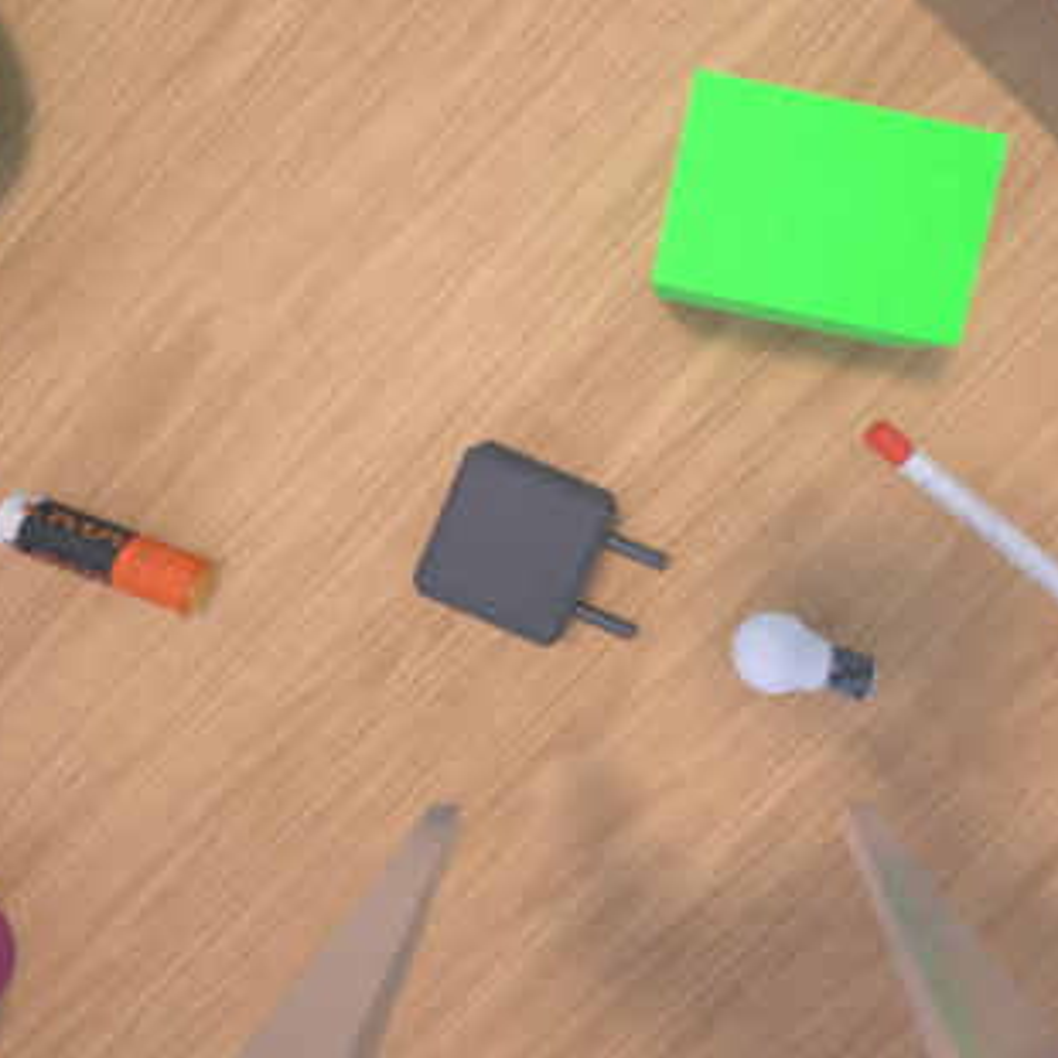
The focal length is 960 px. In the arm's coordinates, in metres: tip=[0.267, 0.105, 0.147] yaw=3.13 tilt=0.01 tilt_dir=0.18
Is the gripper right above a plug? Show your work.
Plug: at (523, 547)
Spot straight below the gripper: (657, 618)
Gap right in the image ≈ -0.030 m
Gap up in the image ≈ 0.023 m
Image right, in the arm's axes = (cos(yaw), sin(yaw)) = (cos(3.13), sin(3.13)) = (-1.000, 0.012)
Image up, in the arm's axes = (-sin(yaw), cos(yaw)) = (-0.012, -1.000)
Move = gap right * image right + gap up * image up = -0.030 * (-1.000, 0.012) + 0.023 * (-0.012, -1.000) = (0.030, -0.023) m
New position = tip + move = (0.267, 0.105) + (0.030, -0.023) = (0.297, 0.082) m
Distance to move = sqrt(0.030^2 + (-0.023)^2) = 0.038 m
Lined up (within 0.02 m)? 0.038 >= 0.02, so no
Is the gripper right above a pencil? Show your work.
Pencil: at (1028, 554)
Spot straight below the gripper: (657, 618)
Gap right in the image ≈ 0.092 m
Gap up in the image ≈ 0.018 m
Image right, in the arm's axes = (cos(yaw), sin(yaw)) = (cos(3.13), sin(3.13)) = (-1.000, 0.012)
Image up, in the arm's axes = (-sin(yaw), cos(yaw)) = (-0.012, -1.000)
Move = gap right * image right + gap up * image up = 0.092 * (-1.000, 0.012) + 0.018 * (-0.012, -1.000) = (-0.092, -0.017) m
New position = tip + move = (0.267, 0.105) + (-0.092, -0.017) = (0.175, 0.088) m
Distance to move = sqrt((-0.092)^2 + (-0.017)^2) = 0.094 m
Lined up (within 0.02 m)? 0.094 >= 0.02, so no
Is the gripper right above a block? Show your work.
Block: at (827, 213)
Spot straight below the gripper: (657, 618)
Gap right in the image ≈ 0.033 m
Gap up in the image ≈ 0.094 m
Image right, in the arm's axes = (cos(yaw), sin(yaw)) = (cos(3.13), sin(3.13)) = (-1.000, 0.012)
Image up, in the arm's axes = (-sin(yaw), cos(yaw)) = (-0.012, -1.000)
Move = gap right * image right + gap up * image up = 0.033 * (-1.000, 0.012) + 0.094 * (-0.012, -1.000) = (-0.034, -0.094) m
New position = tip + move = (0.267, 0.105) + (-0.034, -0.094) = (0.233, 0.011) m
Distance to move = sqrt((-0.034)^2 + (-0.094)^2) = 0.100 m
Lined up (within 0.02 m)? 0.100 >= 0.02, so no
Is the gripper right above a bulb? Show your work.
Bulb: at (800, 660)
Spot straight below the gripper: (657, 618)
Gap right in the image ≈ 0.034 m
Gap up in the image ≈ -0.005 m
Image right, in the arm's axes = (cos(yaw), sin(yaw)) = (cos(3.13), sin(3.13)) = (-1.000, 0.012)
Image up, in the arm's axes = (-sin(yaw), cos(yaw)) = (-0.012, -1.000)
Move = gap right * image right + gap up * image up = 0.034 * (-1.000, 0.012) + (-0.005) * (-0.012, -1.000) = (-0.034, 0.005) m
New position = tip + move = (0.267, 0.105) + (-0.034, 0.005) = (0.233, 0.110) m
Distance to move = sqrt((-0.034)^2 + 0.005^2) = 0.034 m
Lined up (within 0.02 m)? 0.034 >= 0.02, so no
